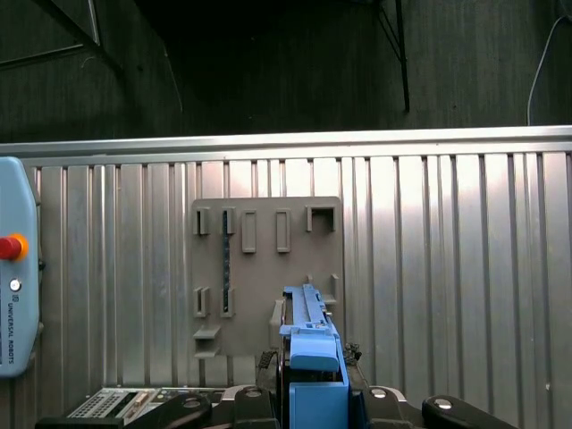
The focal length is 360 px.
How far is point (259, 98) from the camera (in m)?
1.32
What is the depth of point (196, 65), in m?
1.34
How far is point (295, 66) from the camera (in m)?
1.32
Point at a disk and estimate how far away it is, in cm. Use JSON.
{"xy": [308, 343], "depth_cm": 13.1}
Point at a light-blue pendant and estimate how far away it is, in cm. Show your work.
Position in the image: (13, 269)
Edges: (20, 160), (20, 374)
Span in pixels = 374 − 160 = 214 px
Real span ≈ 28.4 cm
Depth = focal length × real span / span in pixels = 360 × 28.4 / 214 = 47.8 cm
